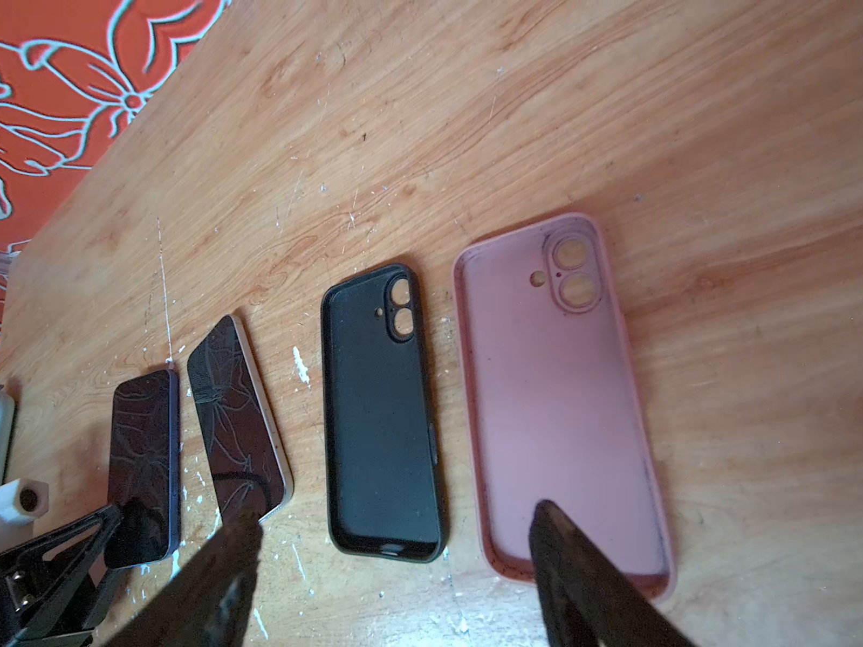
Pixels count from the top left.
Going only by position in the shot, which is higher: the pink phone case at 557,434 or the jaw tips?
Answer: the pink phone case at 557,434
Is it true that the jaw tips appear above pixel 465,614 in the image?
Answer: yes
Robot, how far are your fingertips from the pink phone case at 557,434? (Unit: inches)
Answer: about 4.0 in
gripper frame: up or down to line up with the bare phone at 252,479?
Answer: down
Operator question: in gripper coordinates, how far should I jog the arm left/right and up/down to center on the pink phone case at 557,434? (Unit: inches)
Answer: right 2.8 in; down 1.2 in
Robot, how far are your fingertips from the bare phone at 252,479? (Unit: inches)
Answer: about 7.7 in
